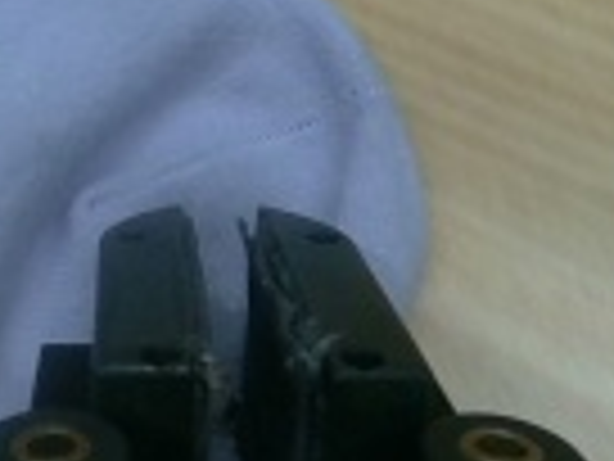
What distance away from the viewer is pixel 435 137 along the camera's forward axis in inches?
5.02

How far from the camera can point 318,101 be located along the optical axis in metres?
0.107

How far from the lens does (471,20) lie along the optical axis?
13.5 centimetres

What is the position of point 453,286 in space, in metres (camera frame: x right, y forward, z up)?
(0.017, 0.121, -0.007)

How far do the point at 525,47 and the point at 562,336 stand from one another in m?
0.038

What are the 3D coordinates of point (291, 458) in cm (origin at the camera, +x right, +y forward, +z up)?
(-0.1, 7.9, -1.8)

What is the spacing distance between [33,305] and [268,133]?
31 mm

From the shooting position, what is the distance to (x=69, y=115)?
0.325ft

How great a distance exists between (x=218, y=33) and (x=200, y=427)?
0.047 meters

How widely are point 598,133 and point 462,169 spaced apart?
0.018 metres

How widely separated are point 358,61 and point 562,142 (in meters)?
0.034

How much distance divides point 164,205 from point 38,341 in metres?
0.019

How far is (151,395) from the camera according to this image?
73 mm

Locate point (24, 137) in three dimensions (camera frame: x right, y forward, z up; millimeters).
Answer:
(-29, 98, 10)

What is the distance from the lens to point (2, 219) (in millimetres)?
95

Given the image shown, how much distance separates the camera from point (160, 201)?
0.331 ft

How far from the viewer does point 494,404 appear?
0.117m

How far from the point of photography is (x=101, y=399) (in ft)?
0.240
